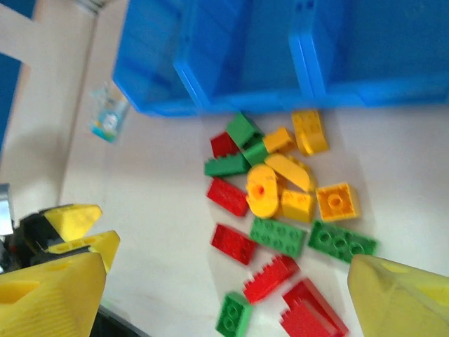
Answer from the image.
Q: Would you say the translucent blue low-walled plastic tray at (x=193, y=56) or the long green brick at (x=339, y=242) is closer to the gripper's fingertips?
A: the long green brick
Q: In relation to the long green brick at (x=339, y=242), is the green three-hole brick at (x=233, y=322) right or left in the image?
A: left
